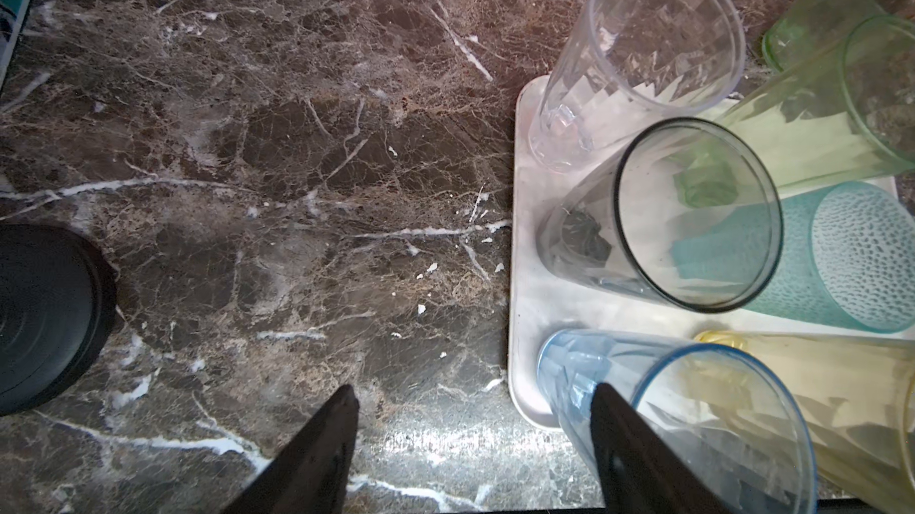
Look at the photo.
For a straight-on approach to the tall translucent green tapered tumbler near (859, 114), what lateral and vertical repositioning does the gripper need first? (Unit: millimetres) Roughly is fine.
right: 201 mm, up: 51 mm
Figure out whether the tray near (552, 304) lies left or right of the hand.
right
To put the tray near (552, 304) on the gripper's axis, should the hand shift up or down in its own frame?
down
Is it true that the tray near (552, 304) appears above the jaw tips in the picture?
yes
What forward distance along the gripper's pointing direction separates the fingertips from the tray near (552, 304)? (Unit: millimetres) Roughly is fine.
152 mm
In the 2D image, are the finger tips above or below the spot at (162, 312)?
below
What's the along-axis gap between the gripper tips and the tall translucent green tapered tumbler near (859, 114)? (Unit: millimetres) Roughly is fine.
114 mm
